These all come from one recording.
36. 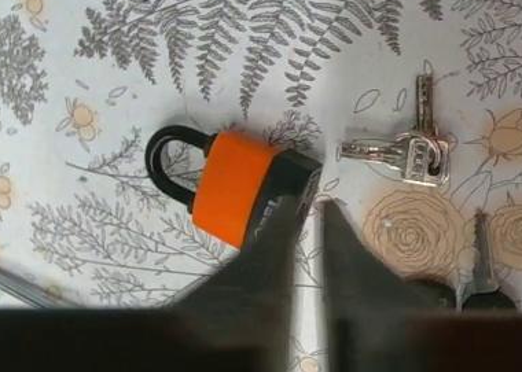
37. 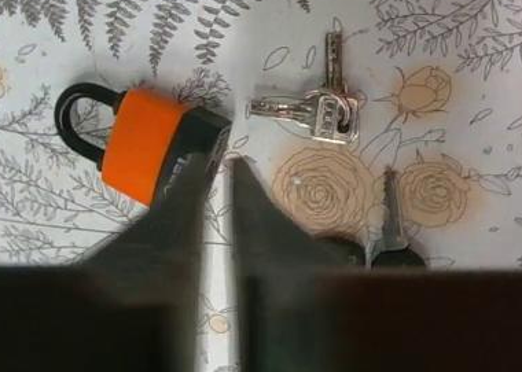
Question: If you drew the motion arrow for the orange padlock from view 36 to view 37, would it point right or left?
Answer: left

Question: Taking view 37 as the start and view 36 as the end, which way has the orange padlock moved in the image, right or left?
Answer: right

